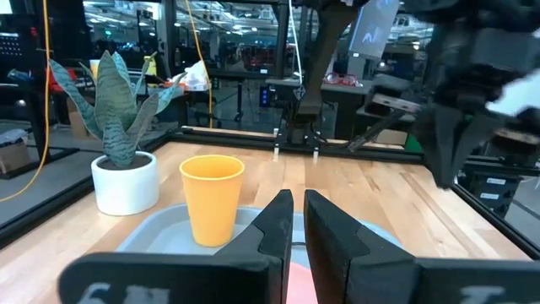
the potted plant at pixel (122, 143) left-right relation to gripper:
Left
jaw tips to the potted plant at pixel (122, 143) forward along the tool axis:
0.299 metres
